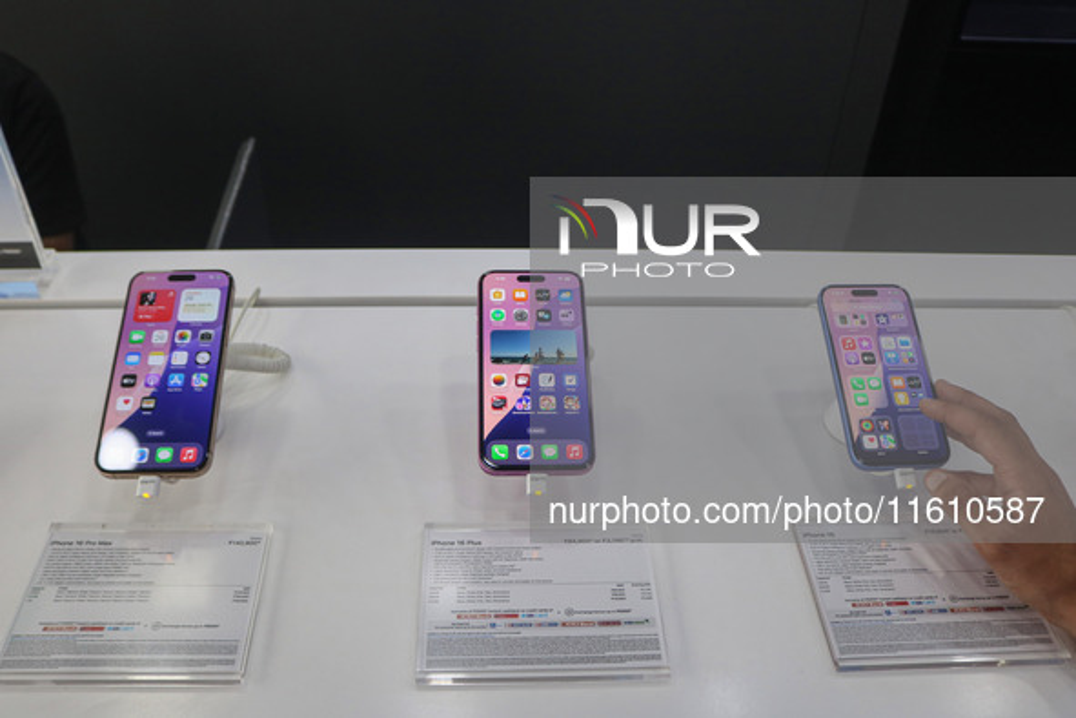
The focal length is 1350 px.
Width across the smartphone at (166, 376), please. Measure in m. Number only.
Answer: 0.080
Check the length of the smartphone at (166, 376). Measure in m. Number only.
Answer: 0.154
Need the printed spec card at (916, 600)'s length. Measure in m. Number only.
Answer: 0.195
